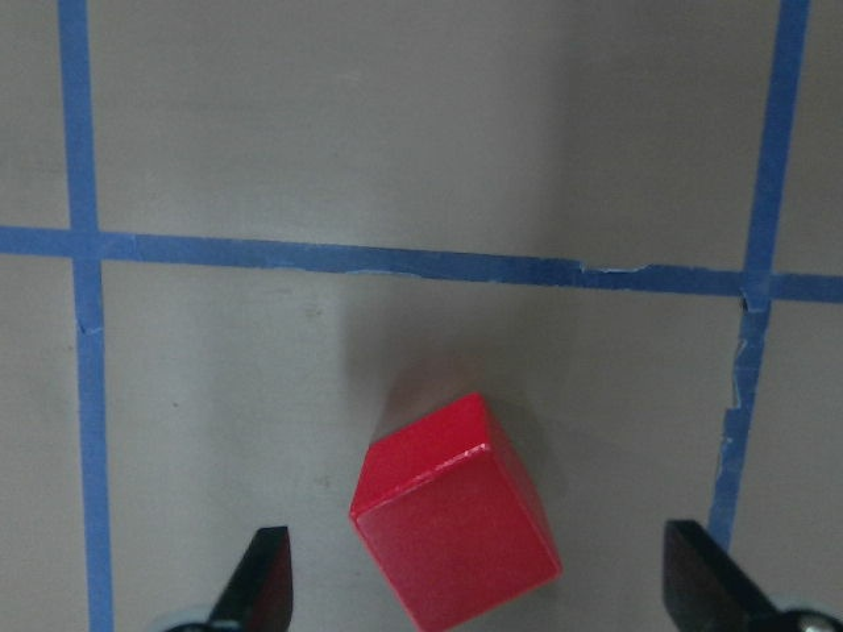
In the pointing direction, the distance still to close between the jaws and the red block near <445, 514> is 1.9 cm.
